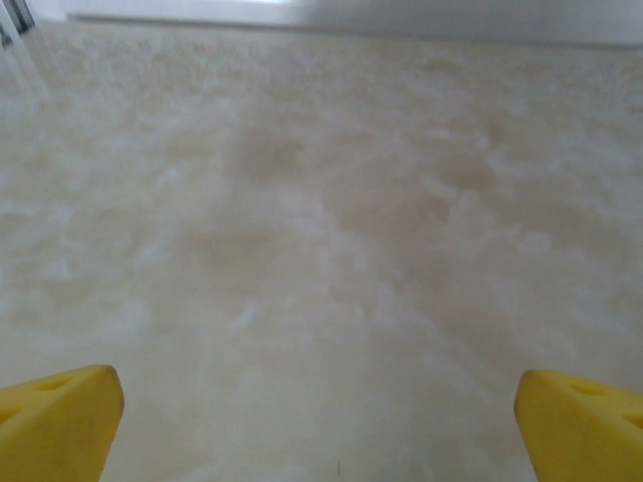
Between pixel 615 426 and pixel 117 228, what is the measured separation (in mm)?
207

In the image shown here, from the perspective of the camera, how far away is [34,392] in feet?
0.253

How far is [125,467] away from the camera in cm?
13.1

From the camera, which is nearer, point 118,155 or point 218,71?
point 118,155

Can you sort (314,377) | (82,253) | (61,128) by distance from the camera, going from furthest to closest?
(61,128)
(82,253)
(314,377)

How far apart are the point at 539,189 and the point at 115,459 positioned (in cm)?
25.1

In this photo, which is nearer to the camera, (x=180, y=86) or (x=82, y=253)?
(x=82, y=253)

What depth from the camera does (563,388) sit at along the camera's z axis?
7.9 centimetres

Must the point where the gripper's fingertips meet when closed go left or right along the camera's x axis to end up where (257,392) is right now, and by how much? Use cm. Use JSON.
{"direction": "left", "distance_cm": 2.2}

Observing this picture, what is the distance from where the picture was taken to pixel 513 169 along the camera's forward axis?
0.812ft

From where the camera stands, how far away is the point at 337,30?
40.2 cm

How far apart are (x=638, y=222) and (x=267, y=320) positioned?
21.4cm

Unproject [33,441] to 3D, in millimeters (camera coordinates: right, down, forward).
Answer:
(-49, 34, 67)

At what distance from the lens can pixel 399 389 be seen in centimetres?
15.3

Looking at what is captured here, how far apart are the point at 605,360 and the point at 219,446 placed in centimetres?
15.9

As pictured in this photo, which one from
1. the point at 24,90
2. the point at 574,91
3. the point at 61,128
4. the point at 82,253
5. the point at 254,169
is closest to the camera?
the point at 82,253

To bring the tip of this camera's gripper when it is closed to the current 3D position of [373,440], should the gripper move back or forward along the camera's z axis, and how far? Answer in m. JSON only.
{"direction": "forward", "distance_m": 0.046}

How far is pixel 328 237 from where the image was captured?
203mm

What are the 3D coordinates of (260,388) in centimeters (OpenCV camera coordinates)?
(-2.1, 5.5, 15.0)

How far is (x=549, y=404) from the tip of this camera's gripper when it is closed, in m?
0.050

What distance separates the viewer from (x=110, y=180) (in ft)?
0.737

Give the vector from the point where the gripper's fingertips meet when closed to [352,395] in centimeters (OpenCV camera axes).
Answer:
(1.3, 2.3, 5.6)

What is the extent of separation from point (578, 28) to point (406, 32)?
0.178m

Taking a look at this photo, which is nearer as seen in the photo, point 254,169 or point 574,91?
point 254,169

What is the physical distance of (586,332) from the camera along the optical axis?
17.2 centimetres

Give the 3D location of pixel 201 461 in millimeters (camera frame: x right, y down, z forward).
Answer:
(-38, 74, 133)
